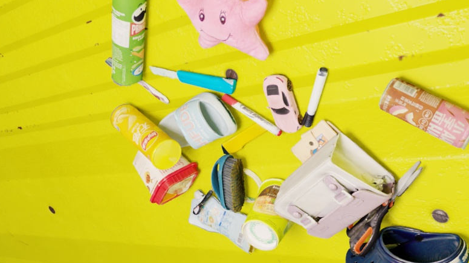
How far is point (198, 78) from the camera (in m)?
1.15
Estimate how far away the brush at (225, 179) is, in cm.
120.6
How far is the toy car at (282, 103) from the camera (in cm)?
104.1
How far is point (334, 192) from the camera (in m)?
0.98
